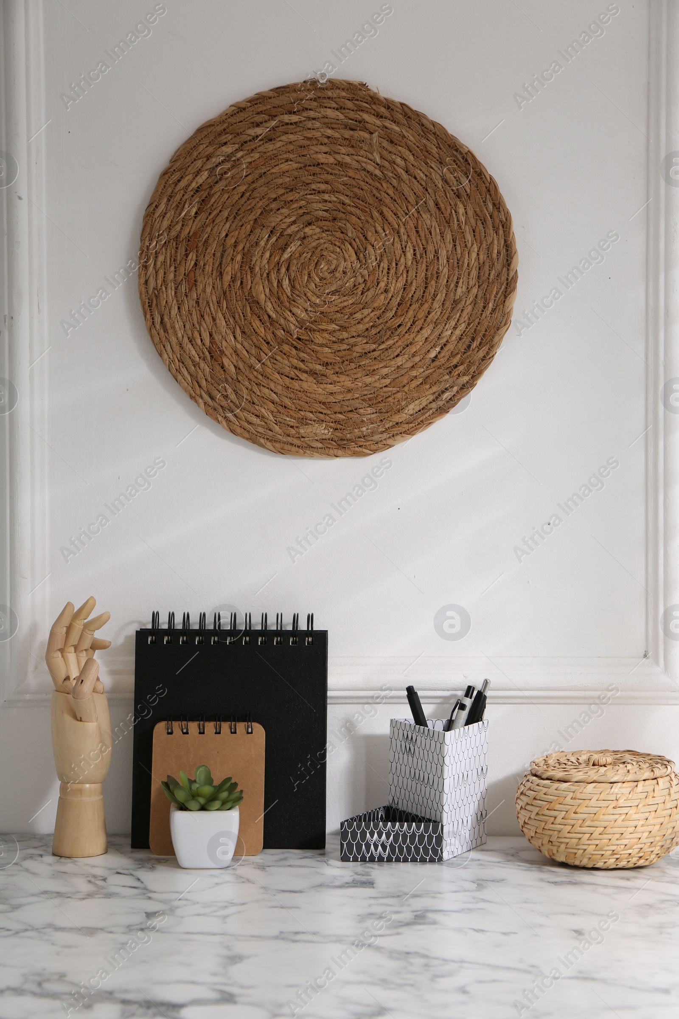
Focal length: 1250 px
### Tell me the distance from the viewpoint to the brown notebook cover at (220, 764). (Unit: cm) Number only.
110.3

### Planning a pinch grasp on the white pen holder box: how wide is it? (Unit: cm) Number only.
9.4

